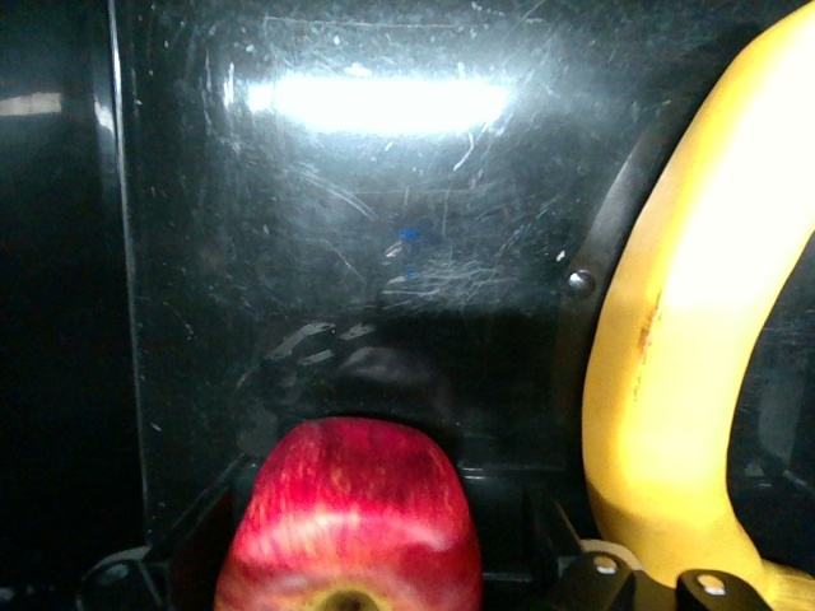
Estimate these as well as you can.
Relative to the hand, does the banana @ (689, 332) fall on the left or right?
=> right
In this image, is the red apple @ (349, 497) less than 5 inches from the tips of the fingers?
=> Yes.
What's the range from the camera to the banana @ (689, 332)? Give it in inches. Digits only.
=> 5
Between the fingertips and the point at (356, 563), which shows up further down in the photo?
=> The point at (356, 563).
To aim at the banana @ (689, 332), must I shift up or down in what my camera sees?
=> up
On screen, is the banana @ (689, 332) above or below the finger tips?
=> Above.
